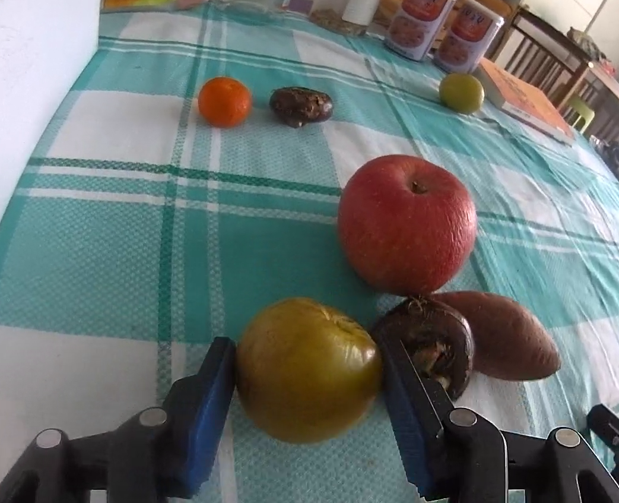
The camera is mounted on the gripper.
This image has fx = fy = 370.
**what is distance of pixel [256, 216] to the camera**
about 18.4 centimetres

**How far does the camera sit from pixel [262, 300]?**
about 15.6 centimetres

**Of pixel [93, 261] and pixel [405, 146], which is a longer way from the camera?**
pixel [405, 146]

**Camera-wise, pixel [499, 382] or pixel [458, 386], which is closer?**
pixel [458, 386]

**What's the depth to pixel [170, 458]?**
about 6.4 centimetres

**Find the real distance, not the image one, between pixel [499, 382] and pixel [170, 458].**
about 16.9 centimetres

